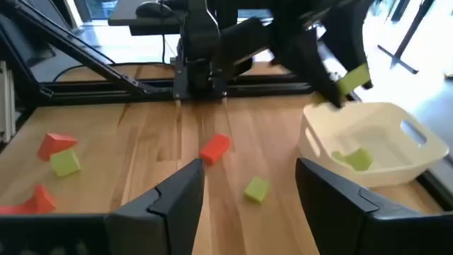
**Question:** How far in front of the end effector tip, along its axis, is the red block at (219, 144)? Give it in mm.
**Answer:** 296mm forward.

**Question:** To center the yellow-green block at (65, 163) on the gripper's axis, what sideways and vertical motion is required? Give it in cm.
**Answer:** Go 28.1cm left and 12.8cm down.

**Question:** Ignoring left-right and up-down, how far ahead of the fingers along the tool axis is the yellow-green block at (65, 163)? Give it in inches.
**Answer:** Looks like 9.1in.

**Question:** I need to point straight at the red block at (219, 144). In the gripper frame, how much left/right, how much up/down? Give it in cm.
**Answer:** Shift 3.2cm left and 12.4cm down.

